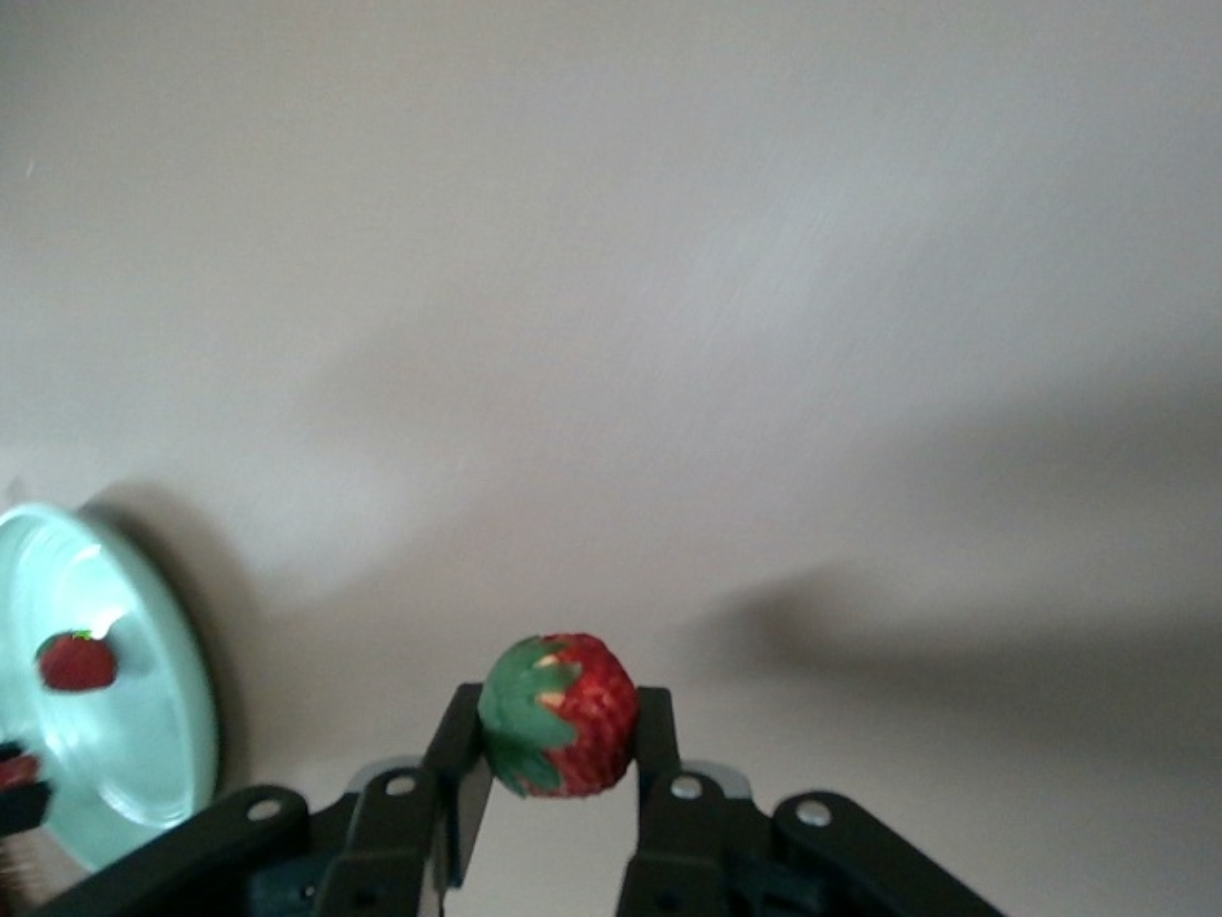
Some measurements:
width check, the strawberry near [558, 698] vs 0.02 meters: is it wider
A) Yes
B) No

A) Yes

How far apart are the plate near [128, 749] and the strawberry near [558, 698] in real space, point to point?
A) 0.76 meters
B) 0.16 meters
C) 1.65 meters
D) 0.35 meters

D) 0.35 meters

Which one is closer to the lens, the strawberry near [558, 698] or the plate near [128, 749], in this image?
A) the plate
B) the strawberry

B) the strawberry

